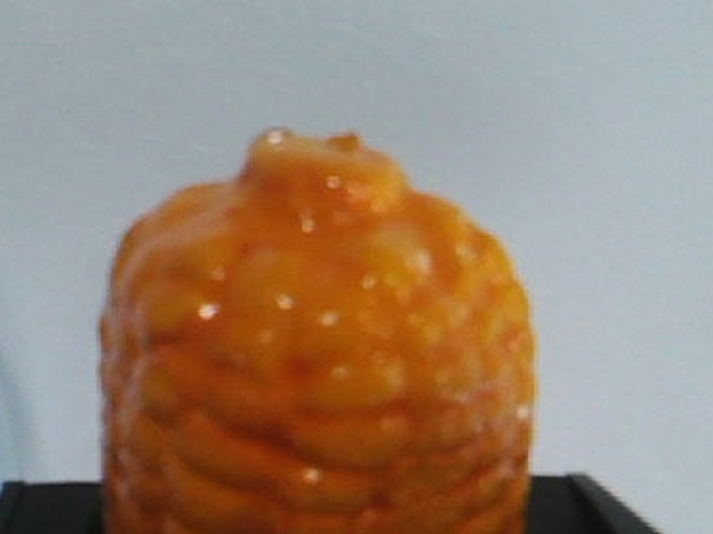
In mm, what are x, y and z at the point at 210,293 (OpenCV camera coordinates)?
(-14, 2, 86)

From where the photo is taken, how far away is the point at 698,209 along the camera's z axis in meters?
0.25

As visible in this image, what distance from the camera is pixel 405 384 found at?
8.6cm

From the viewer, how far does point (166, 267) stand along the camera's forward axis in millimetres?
90

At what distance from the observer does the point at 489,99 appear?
0.25 m

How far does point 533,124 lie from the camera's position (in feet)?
0.82

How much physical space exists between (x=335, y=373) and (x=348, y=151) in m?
0.03

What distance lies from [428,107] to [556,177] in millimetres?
38

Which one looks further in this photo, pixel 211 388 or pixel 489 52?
pixel 489 52

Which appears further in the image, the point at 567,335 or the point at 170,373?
the point at 567,335

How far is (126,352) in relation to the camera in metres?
0.09

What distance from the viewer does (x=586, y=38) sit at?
0.25 meters

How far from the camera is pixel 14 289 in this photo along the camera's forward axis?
240mm

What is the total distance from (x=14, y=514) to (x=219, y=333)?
3.5 cm

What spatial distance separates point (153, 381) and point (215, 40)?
0.17 meters

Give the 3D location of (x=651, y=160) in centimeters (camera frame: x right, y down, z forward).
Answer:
(7.6, -2.7, 25.1)

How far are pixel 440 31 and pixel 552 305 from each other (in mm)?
77

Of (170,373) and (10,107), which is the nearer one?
(170,373)

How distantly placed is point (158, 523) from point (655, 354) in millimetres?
188

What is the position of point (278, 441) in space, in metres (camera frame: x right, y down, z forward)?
(-0.007, 0.016, 0.084)

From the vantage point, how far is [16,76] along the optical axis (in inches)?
9.54
